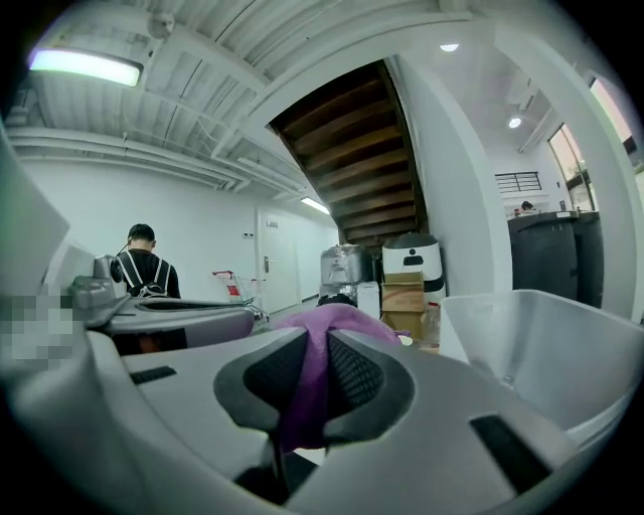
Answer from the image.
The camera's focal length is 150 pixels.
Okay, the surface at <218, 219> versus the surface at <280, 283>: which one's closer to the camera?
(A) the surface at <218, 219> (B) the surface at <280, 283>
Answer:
(A) the surface at <218, 219>
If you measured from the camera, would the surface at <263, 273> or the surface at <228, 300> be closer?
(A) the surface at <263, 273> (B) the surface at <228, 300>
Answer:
(B) the surface at <228, 300>
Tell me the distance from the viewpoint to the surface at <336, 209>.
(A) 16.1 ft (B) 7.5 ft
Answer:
(B) 7.5 ft
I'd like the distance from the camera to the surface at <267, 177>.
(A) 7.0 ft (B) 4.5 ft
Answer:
(A) 7.0 ft
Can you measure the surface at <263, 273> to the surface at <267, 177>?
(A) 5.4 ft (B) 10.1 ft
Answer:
(A) 5.4 ft
